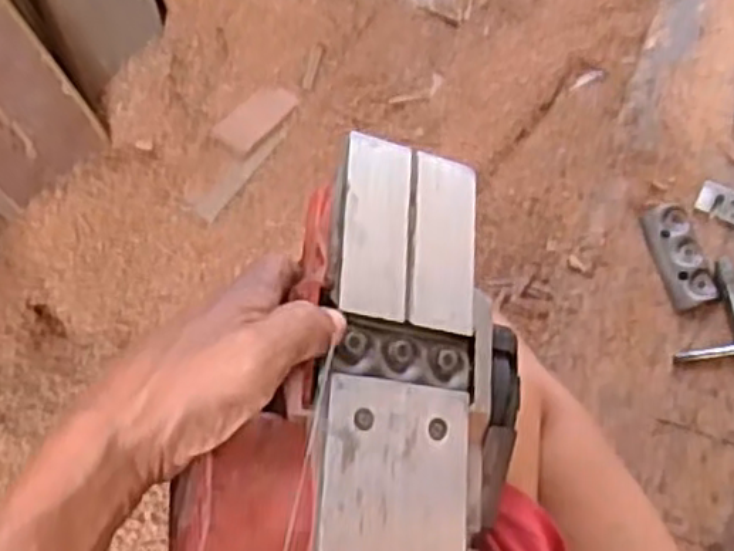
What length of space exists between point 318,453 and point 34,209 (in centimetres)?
59.2

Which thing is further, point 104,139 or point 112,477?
point 104,139

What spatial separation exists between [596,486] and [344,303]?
20.5 cm

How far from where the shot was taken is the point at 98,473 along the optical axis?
374 millimetres

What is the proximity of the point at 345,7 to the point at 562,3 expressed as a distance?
0.277 m

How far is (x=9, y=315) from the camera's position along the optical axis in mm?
895

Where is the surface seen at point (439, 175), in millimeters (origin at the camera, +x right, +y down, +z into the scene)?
(37, -51, 480)

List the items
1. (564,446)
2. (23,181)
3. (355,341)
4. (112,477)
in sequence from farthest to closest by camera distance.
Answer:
(23,181) > (564,446) > (355,341) > (112,477)

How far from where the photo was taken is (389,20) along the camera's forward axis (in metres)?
1.053

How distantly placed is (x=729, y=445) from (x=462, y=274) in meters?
0.274

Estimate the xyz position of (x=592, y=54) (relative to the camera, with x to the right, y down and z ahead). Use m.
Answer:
(0.251, -0.245, 1.033)

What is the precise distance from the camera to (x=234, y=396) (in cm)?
38.0

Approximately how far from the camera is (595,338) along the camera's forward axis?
2.168ft

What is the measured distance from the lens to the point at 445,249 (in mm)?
469

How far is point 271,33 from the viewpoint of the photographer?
1.008 metres

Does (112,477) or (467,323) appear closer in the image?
(112,477)

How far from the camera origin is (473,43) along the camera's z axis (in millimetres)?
1059

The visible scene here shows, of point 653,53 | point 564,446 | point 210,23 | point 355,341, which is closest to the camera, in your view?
point 355,341

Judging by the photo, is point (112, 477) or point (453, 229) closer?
point (112, 477)

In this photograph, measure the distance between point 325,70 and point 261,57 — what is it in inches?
2.75

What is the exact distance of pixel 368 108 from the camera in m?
0.999

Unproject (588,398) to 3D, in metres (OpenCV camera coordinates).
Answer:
(0.153, 0.085, 0.643)

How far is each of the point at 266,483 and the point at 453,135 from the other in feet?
2.061
